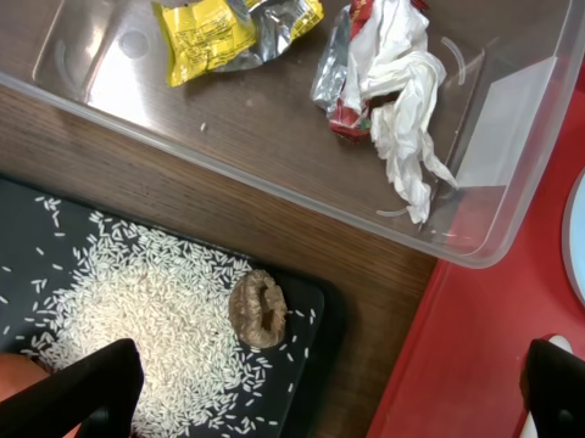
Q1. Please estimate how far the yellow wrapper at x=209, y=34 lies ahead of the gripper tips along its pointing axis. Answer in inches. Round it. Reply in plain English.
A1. The yellow wrapper at x=209, y=34 is 8 inches ahead.

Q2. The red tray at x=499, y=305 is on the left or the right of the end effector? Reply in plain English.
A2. From what I can see, right.

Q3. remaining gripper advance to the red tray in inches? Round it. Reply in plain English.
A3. Approximately 7 inches.

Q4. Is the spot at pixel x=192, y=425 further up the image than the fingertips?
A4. No.

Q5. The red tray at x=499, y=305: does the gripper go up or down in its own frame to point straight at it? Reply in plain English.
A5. In the end effector's frame, the vertical direction toward the red tray at x=499, y=305 is down.

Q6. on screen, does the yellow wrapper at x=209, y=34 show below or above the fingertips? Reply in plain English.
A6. In the 2D image, the yellow wrapper at x=209, y=34 is above the fingertips.

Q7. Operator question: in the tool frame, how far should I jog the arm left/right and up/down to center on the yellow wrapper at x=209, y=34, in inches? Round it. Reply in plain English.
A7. It's 3 inches to the left and 3 inches up.

